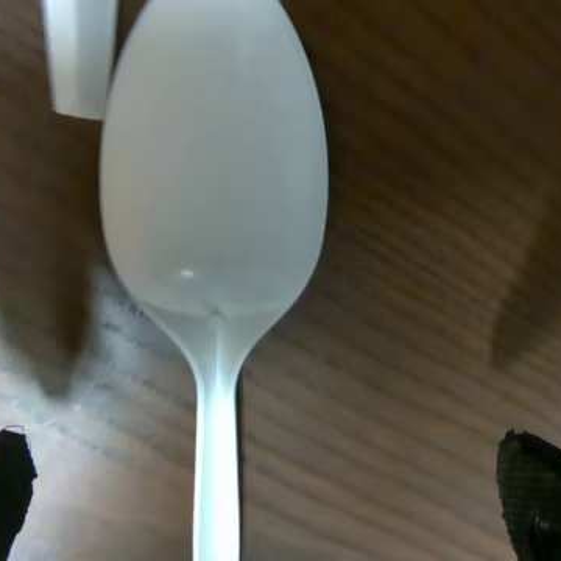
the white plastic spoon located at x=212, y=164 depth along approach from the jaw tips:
0.6 inches
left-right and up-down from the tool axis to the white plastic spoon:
0.3 inches to the left and 2.1 inches up
